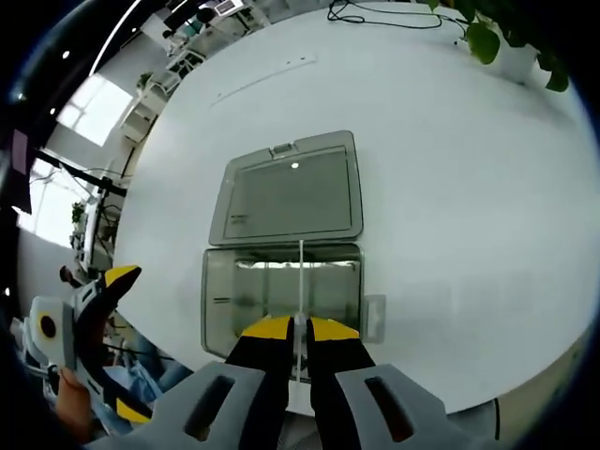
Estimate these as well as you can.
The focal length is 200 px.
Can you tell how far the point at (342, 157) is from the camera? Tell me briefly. Approximately 18.6 centimeters.
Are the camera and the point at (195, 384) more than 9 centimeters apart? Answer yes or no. No
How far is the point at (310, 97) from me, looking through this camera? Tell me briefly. Approximately 26.1 centimeters.
